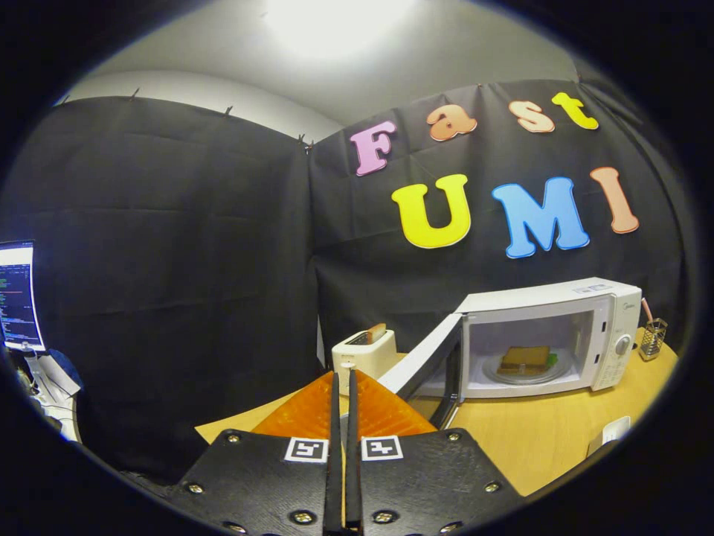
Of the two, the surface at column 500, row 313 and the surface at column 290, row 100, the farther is the surface at column 290, row 100.
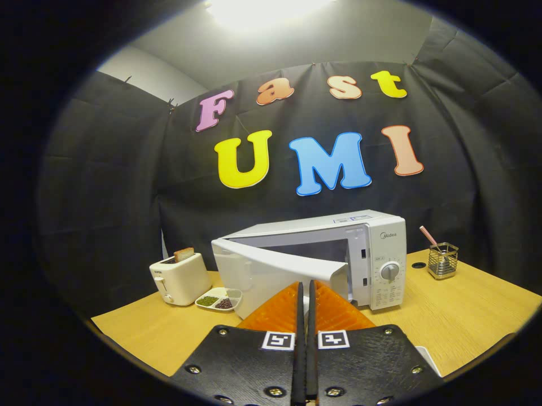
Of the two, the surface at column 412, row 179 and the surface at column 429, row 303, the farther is the surface at column 412, row 179.
